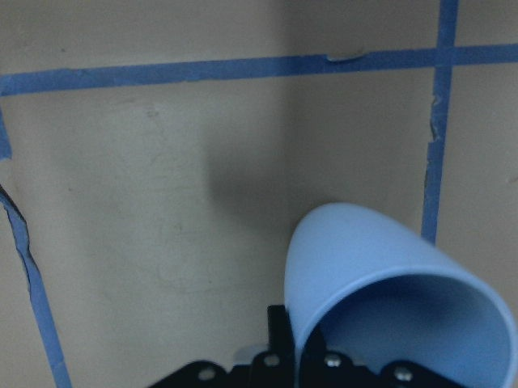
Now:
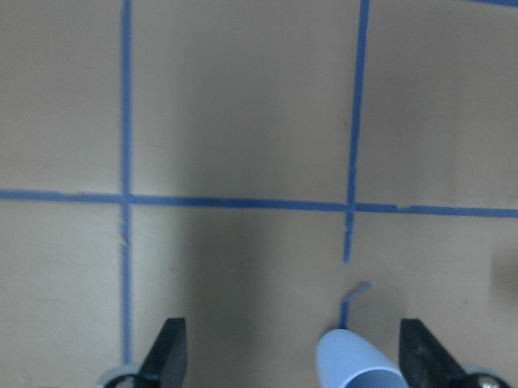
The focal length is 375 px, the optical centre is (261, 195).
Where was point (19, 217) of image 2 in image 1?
[252, 109]
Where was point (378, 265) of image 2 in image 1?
out of view
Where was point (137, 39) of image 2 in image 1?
out of view
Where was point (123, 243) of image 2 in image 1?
[430, 140]
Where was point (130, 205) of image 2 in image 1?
[448, 65]
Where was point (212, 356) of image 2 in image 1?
out of view
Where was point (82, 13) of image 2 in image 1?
out of view
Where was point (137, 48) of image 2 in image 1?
out of view
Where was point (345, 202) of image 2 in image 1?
out of view
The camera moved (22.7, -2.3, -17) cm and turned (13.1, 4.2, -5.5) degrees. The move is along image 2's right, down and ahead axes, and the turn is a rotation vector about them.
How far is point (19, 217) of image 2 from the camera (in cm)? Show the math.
Same point in image 1: (252, 109)
Lens distortion: small
Without the rotation = (252, 109) rotated by (-13.1, -4.2, 5.5) degrees = (229, 194)
Parallax in x = 229 - 19 = 210 px
Pixels from centre = 229 - 261 = -32 px
Depth = (focal length · move right - pixels from centre · move ahead) / parallax = (375 · 22.7 - (-32) · (-17)) / 210 = (8512.5 - 544) / 210 = 7968.5 / 210 = 37.9 cm
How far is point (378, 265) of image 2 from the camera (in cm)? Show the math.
Same point in image 1: out of view, so can't triangulate
Depth ≈ 43.3 cm
